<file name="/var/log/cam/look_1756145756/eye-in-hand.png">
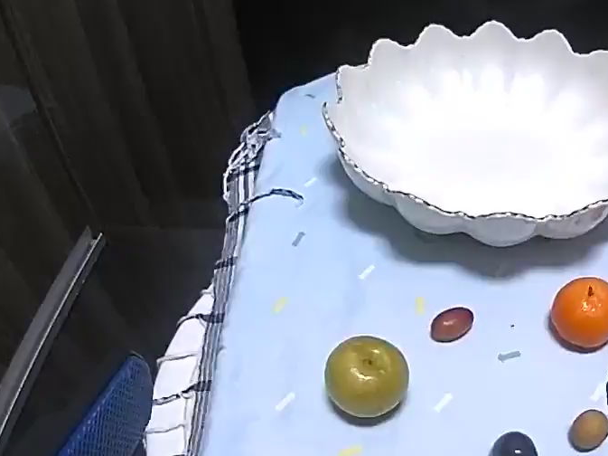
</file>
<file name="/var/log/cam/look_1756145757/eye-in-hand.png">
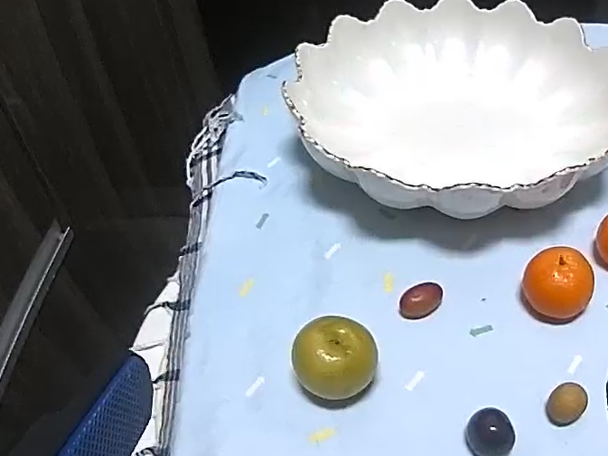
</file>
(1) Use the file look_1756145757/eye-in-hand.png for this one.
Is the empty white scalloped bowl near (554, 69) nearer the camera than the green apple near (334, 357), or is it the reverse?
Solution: the green apple
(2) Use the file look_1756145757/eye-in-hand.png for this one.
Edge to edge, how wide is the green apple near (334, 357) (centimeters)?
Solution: about 4.7 cm
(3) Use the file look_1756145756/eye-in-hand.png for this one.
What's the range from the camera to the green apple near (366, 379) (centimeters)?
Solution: about 28.9 cm
